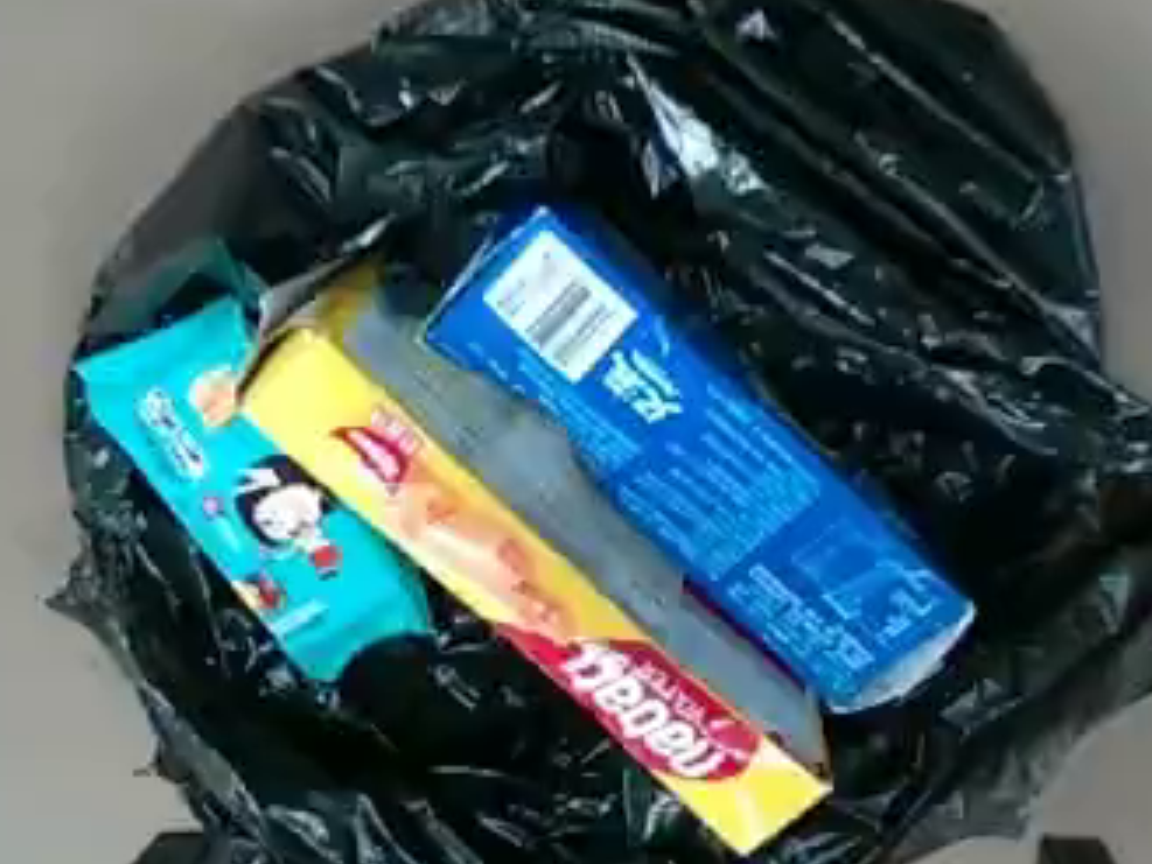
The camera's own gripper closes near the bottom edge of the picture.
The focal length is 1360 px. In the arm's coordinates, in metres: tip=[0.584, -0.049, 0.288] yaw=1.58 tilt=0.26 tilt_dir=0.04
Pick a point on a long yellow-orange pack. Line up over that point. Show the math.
Long yellow-orange pack: at (306, 397)
Where the gripper would land: (691, 258)
Gap right in the picture ≈ -0.096 m
Gap up in the picture ≈ -0.018 m
Picture right, in the arm's axes = (cos(yaw), sin(yaw)) = (cos(1.58), sin(1.58)) = (-0.009, 1.000)
Picture up, in the arm's axes = (-sin(yaw), cos(yaw)) = (-1.000, -0.009)
Move = gap right × picture right + gap up × picture up = -0.096 × (-0.009, 1.000) + (-0.018) × (-1.000, -0.009) = (0.019, -0.096) m
Goal = tip + move = (0.584, -0.049) + (0.019, -0.096) = (0.603, -0.145) m
Length of the move = √(0.019² + (-0.096)²) = 0.098 m
Lined up before the move (within 0.02 m)? 0.098 ≥ 0.02, so no
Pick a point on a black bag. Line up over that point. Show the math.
Black bag: at (821, 145)
Where the gripper would land: (691, 258)
Gap right in the picture ≈ 0.036 m
Gap up in the picture ≈ 0.035 m
Picture right, in the arm's axes = (cos(yaw), sin(yaw)) = (cos(1.58), sin(1.58)) = (-0.009, 1.000)
Picture up, in the arm's axes = (-sin(yaw), cos(yaw)) = (-1.000, -0.009)
Move = gap right × picture right + gap up × picture up = 0.036 × (-0.009, 1.000) + 0.035 × (-1.000, -0.009) = (-0.035, 0.036) m
Goal = tip + move = (0.584, -0.049) + (-0.035, 0.036) = (0.549, -0.013) m
Length of the move = √((-0.035)² + 0.036²) = 0.050 m
Lined up before the move (within 0.02 m)? 0.050 ≥ 0.02, so no
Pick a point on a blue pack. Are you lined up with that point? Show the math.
Blue pack: at (547, 313)
Where the gripper would land: (691, 258)
Gap right in the picture ≈ -0.038 m
Gap up in the picture ≈ -0.006 m
Picture right, in the arm's axes = (cos(yaw), sin(yaw)) = (cos(1.58), sin(1.58)) = (-0.009, 1.000)
Picture up, in the arm's axes = (-sin(yaw), cos(yaw)) = (-1.000, -0.009)
Move = gap right × picture right + gap up × picture up = -0.038 × (-0.009, 1.000) + (-0.006) × (-1.000, -0.009) = (0.006, -0.038) m
Goal = tip + move = (0.584, -0.049) + (0.006, -0.038) = (0.590, -0.087) m
Length of the move = √(0.006² + (-0.038)²) = 0.038 m
Lined up (within 0.02 m)? 0.038 ≥ 0.02, so no
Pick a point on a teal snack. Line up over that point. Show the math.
Teal snack: at (306, 564)
Where the gripper would land: (691, 258)
Gap right in the picture ≈ -0.126 m
Gap up in the picture ≈ -0.103 m
Picture right, in the arm's axes = (cos(yaw), sin(yaw)) = (cos(1.58), sin(1.58)) = (-0.009, 1.000)
Picture up, in the arm's axes = (-sin(yaw), cos(yaw)) = (-1.000, -0.009)
Move = gap right × picture right + gap up × picture up = -0.126 × (-0.009, 1.000) + (-0.103) × (-1.000, -0.009) = (0.104, -0.125) m
Goal = tip + move = (0.584, -0.049) + (0.104, -0.125) = (0.688, -0.174) m
Length of the move = √(0.104² + (-0.125)²) = 0.163 m
Lined up before the move (within 0.02 m)? 0.163 ≥ 0.02, so no
